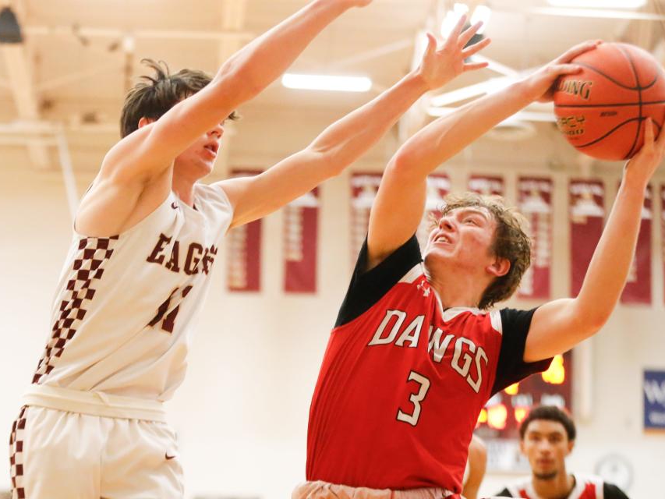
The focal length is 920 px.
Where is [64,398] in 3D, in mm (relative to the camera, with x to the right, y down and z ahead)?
(-853, 473, 2922)

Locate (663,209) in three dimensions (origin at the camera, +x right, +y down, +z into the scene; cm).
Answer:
(491, -60, 1375)

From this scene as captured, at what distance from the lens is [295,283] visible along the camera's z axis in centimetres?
1359

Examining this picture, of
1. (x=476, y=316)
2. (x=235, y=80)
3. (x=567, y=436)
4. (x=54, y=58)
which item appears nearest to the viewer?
(x=235, y=80)

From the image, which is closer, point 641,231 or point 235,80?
point 235,80

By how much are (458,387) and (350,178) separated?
35.8ft

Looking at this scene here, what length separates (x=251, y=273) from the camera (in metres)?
13.7

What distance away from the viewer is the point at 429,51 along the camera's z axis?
3.27m

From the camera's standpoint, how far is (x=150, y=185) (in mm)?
2942

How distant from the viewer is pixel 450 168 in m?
14.4

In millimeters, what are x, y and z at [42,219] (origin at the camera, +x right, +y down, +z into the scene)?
(-4386, -454, 13883)

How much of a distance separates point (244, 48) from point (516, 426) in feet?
35.8

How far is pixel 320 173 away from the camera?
362 cm

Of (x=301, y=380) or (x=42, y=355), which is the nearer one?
(x=42, y=355)

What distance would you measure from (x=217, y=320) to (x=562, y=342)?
1074cm

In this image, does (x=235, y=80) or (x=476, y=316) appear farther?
(x=476, y=316)

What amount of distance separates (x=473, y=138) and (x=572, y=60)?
53cm

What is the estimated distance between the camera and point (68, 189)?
540 inches

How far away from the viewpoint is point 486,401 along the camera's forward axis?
3.41 metres

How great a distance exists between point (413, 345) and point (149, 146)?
111cm

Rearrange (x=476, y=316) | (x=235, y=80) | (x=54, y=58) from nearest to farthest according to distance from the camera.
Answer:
(x=235, y=80), (x=476, y=316), (x=54, y=58)

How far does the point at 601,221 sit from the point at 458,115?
1108cm

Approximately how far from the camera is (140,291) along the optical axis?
9.65ft
